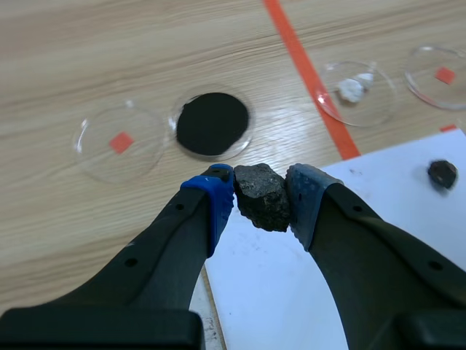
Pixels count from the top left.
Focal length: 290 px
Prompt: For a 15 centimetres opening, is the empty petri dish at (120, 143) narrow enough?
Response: Yes.

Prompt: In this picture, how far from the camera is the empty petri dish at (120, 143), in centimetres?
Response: 30.0 centimetres.

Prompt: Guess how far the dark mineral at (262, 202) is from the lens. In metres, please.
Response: 0.136 metres.

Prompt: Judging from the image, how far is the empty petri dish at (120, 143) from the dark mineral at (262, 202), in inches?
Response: 8.6 inches.

